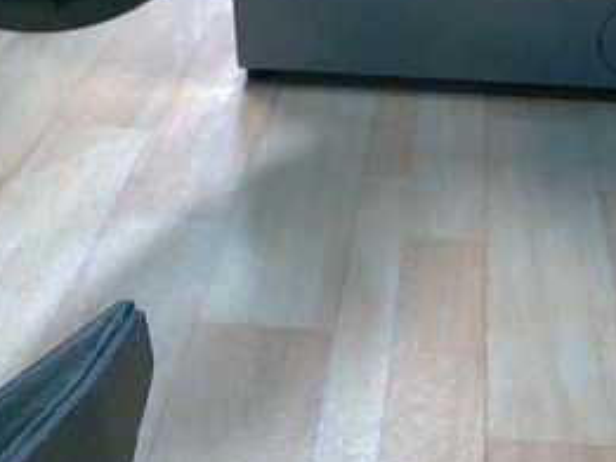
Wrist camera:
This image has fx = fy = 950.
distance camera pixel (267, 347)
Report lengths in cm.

85.6 cm.

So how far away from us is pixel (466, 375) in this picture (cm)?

82.7 cm.

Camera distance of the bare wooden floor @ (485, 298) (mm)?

900 mm.

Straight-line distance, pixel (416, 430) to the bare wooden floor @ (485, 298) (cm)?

17.3 cm.

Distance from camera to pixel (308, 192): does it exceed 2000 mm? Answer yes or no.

No.

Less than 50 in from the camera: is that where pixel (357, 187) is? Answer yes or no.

Yes.

